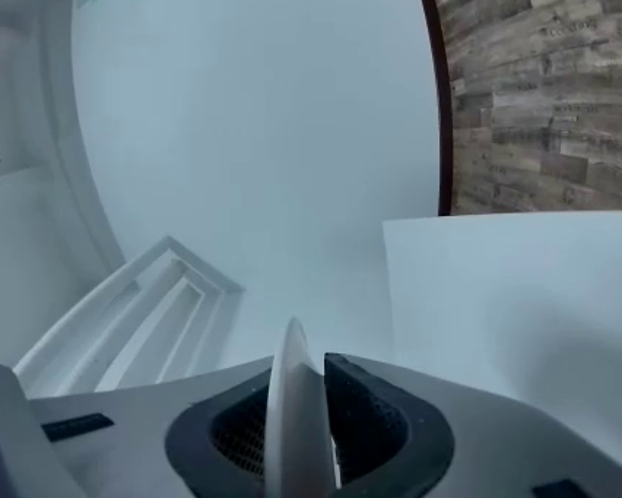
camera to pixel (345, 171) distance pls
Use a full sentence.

Pixel (345, 171) lies at roughly 51.9 in from the camera.

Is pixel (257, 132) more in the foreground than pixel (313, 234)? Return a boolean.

True

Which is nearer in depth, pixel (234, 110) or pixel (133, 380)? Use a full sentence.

The nearer to the camera, of pixel (234, 110) and pixel (133, 380), is pixel (133, 380).

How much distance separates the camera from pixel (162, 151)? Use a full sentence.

The distance between the camera and pixel (162, 151) comes out to 47.1 in.

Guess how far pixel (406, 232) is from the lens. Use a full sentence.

Pixel (406, 232) is at a depth of 23.0 in.

